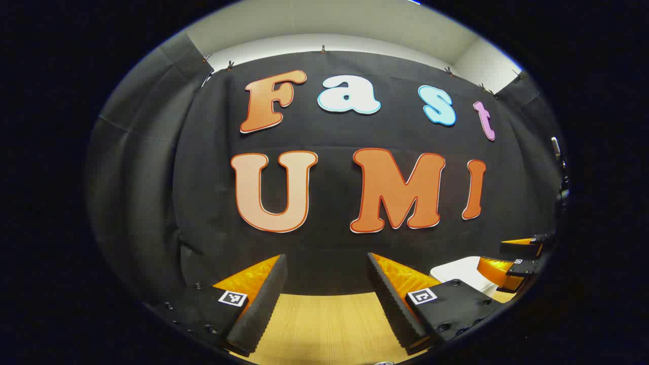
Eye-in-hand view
Pixel <394, 108> is at a depth of 482 millimeters.
Pixel <318, 144> is at a depth of 477 millimeters.
Pixel <335, 205> is at a depth of 476 millimeters.
Pixel <248, 163> is at a depth of 471 millimeters.
Pixel <300, 229> is at a depth of 473 millimeters.
Pixel <227, 187> is at a depth of 474 millimeters.
